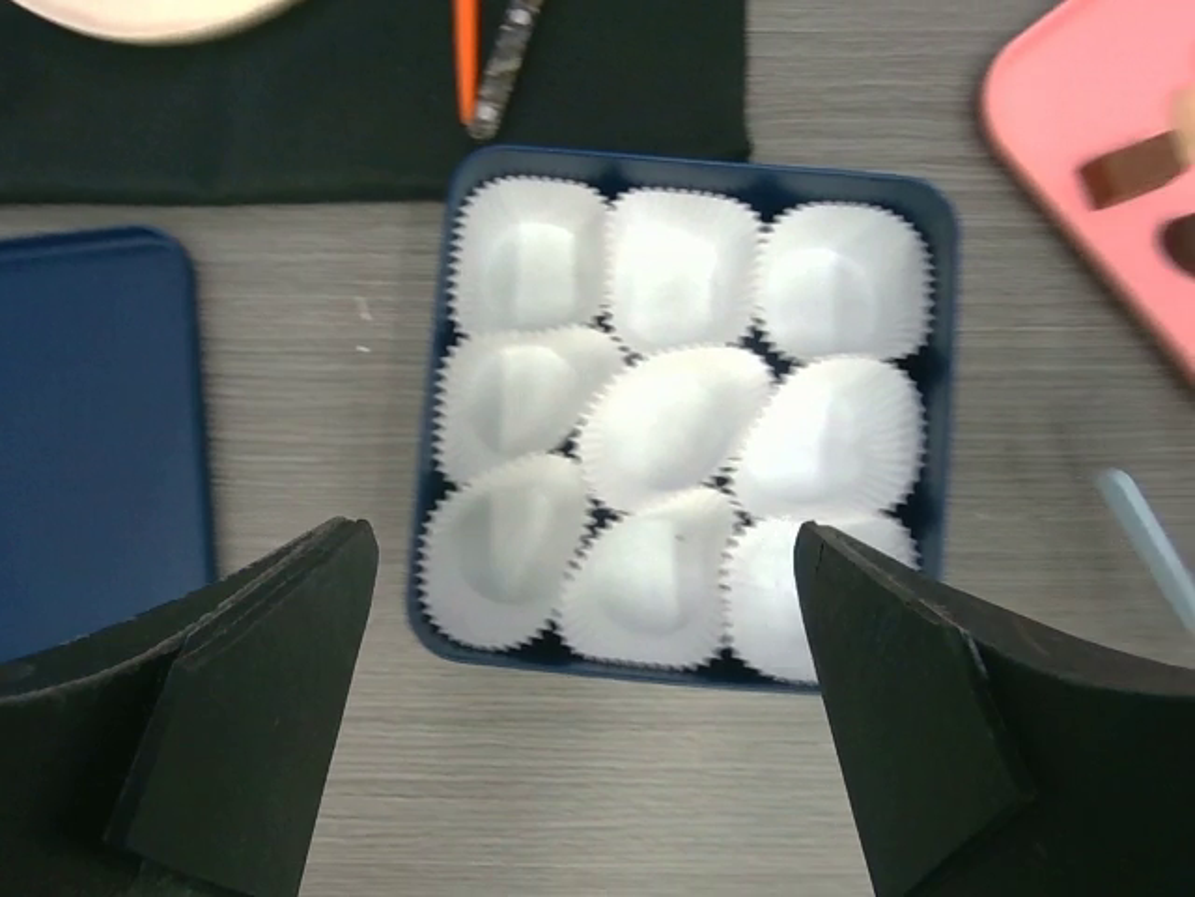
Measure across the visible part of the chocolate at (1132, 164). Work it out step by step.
True size ≈ 2.1 cm
Edges: (1126, 146), (1143, 193)
Size in the image = √((1143 - 1126)² + (193 - 146)²) = 50 px
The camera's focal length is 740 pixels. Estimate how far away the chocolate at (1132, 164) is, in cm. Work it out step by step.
Depth = focal length · true size / size in the image = 740 · 2.1 / 50 = 31.1 cm
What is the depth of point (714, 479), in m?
0.278
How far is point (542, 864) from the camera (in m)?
0.293
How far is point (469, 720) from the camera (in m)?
0.298
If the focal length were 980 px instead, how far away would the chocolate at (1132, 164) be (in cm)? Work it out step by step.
Depth = focal length · true size / size in the image = 980 · 2.1 / 50 = 41.2 cm
